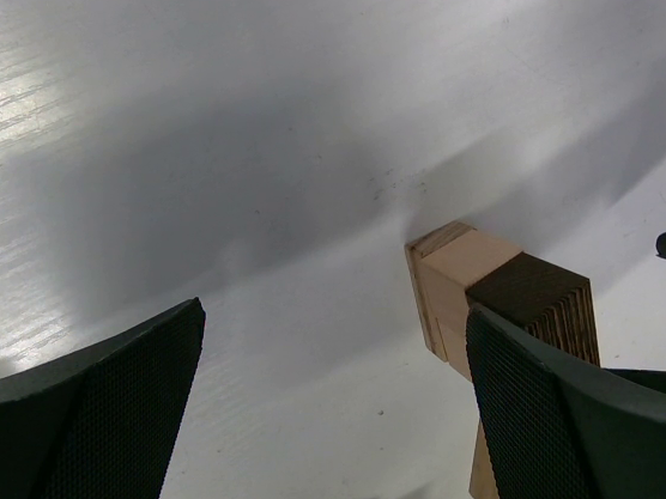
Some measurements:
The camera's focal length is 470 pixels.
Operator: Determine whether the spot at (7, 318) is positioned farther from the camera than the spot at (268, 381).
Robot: no
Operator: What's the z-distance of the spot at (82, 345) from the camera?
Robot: 16.1 centimetres
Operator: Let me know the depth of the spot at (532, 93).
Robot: 20.9 centimetres
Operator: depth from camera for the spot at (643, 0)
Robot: 22.0 centimetres
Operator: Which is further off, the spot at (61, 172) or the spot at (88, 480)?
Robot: the spot at (61, 172)
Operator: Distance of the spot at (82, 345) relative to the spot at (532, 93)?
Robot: 20.9 centimetres
